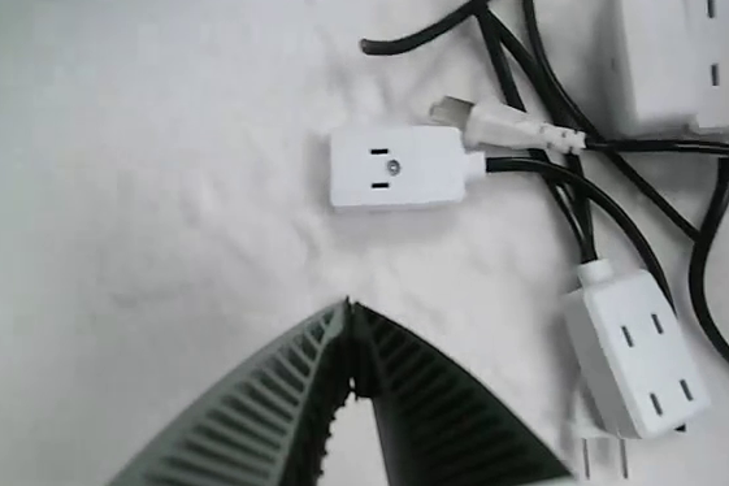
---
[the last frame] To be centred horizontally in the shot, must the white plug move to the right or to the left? left
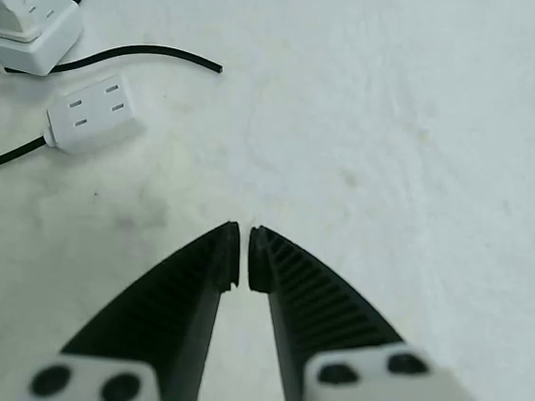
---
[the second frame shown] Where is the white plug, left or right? left
